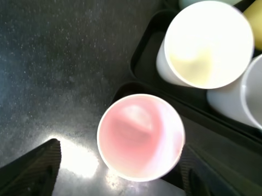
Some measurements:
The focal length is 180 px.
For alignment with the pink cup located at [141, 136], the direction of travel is right.
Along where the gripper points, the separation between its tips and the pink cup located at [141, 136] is 7 cm.
